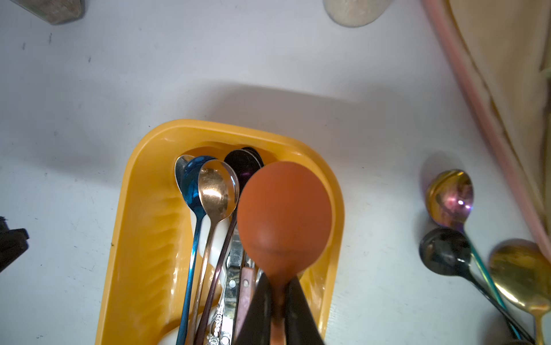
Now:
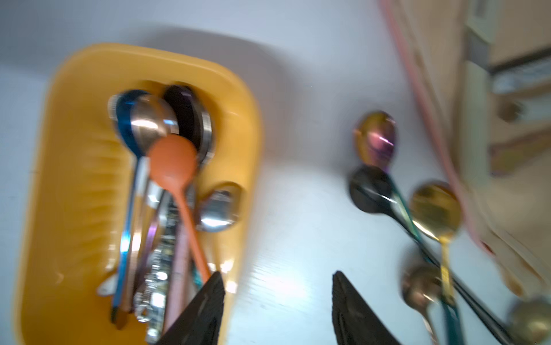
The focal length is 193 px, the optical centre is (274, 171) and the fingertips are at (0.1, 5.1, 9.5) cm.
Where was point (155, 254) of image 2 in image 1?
[216, 314]
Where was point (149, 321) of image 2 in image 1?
out of view
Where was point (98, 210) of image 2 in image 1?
[159, 267]
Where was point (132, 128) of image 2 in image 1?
[198, 193]
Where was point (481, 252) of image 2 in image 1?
out of view
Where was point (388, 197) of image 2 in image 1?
[465, 261]
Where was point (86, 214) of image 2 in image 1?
[150, 273]
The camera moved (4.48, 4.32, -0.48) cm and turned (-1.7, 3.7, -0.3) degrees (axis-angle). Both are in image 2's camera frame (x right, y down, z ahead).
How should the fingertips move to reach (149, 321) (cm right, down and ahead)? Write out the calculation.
In image 1: out of view, so can't triangulate
Estimated depth ~ 17.5 cm
Right of the camera ~ -11.3 cm
Down from the camera ~ 12.7 cm
Offset = (right, down, depth) - fingertips = (-11.3, 12.7, 17.5) - (0.1, 5.1, 9.5) = (-11.4, 7.6, 8.0) cm
Between the fingers? no
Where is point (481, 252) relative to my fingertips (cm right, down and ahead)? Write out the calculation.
In image 1: out of view, so can't triangulate
Estimated depth ~ 18.4 cm
Right of the camera ~ 19.8 cm
Down from the camera ~ 7.2 cm
Offset = (right, down, depth) - fingertips = (19.8, 7.2, 18.4) - (0.1, 5.1, 9.5) = (19.7, 2.1, 8.9) cm
Between the fingers? no
